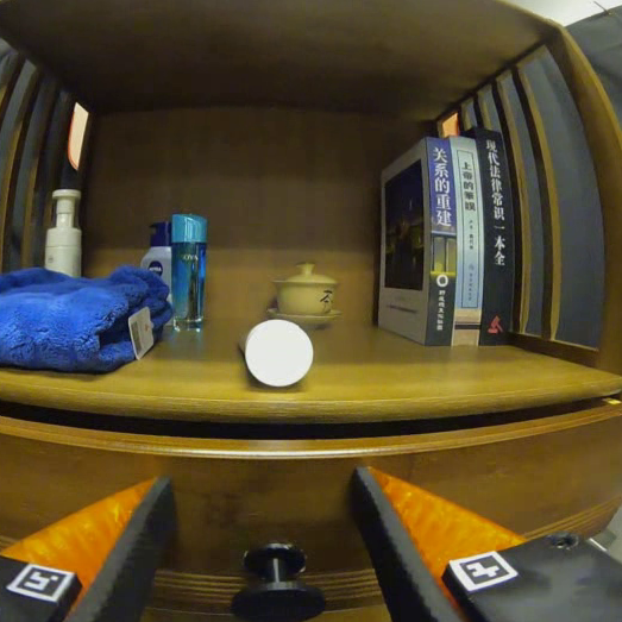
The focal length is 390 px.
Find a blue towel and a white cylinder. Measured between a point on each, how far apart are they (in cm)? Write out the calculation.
Blue towel: pixel (29, 319), depth ≈ 21.4 cm
White cylinder: pixel (277, 345), depth ≈ 22.6 cm
Offset in the image plane ≈ 15.5 cm
Depth offset = 22.6 − 21.4 = 1.2 cm
Distance = √(offset in the image plane² + depth offset²) = √(15.5² + 1.2²) = 15.5 cm
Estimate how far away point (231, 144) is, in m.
0.54
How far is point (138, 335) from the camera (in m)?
0.29
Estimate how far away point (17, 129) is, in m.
0.32
